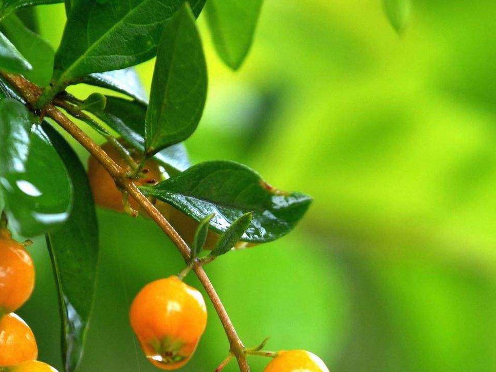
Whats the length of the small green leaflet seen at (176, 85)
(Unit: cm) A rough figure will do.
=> That's around 2cm.
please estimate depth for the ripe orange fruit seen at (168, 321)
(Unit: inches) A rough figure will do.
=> 8in, roughly.
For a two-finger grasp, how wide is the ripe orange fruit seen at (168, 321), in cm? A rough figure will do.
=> Around 1cm, I'd say.
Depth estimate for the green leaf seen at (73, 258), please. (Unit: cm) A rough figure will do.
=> I'd estimate 20cm.
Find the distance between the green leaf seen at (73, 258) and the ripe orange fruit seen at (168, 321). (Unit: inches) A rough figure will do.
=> Roughly 1in in a straight line.
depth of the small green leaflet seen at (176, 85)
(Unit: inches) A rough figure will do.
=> Around 7in.
